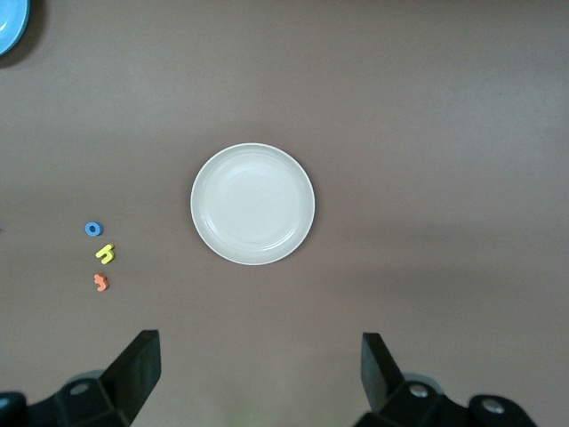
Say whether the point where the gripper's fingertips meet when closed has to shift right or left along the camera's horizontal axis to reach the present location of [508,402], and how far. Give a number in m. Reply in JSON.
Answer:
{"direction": "right", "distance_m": 0.074}

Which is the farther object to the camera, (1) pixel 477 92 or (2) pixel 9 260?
(2) pixel 9 260

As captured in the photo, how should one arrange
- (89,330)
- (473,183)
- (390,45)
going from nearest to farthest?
(390,45)
(473,183)
(89,330)

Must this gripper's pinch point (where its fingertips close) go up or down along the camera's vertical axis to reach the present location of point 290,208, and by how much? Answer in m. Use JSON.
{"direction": "up", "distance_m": 0.070}

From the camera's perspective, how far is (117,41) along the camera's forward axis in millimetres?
529

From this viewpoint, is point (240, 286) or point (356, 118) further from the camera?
point (240, 286)

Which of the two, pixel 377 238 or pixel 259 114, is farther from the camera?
pixel 377 238

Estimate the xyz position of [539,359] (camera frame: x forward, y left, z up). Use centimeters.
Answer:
(62.2, -46.1, -26.5)

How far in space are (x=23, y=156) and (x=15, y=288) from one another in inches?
9.43

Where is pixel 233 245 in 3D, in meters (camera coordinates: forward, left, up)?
(0.582, 0.090, -0.051)

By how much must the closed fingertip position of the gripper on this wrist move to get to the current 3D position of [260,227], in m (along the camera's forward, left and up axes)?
(0.415, 0.034, 0.039)

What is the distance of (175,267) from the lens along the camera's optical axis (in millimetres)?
599

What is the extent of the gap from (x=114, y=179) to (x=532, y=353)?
801 millimetres

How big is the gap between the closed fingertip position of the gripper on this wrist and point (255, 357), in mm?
510

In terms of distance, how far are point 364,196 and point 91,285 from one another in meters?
0.502

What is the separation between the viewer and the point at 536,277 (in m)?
0.594

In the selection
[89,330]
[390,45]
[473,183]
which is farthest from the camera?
[89,330]

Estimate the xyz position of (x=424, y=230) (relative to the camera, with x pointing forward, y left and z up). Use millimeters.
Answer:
(581, -233, -27)

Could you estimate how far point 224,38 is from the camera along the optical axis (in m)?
0.526

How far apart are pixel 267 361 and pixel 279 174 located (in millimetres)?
344

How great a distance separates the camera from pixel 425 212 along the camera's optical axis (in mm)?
575

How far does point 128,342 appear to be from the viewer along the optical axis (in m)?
0.628

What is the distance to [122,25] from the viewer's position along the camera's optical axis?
0.524 metres

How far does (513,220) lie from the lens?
57.6 cm

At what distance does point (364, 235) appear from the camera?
22.98 inches

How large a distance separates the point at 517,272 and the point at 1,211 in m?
0.897

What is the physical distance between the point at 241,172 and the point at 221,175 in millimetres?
32
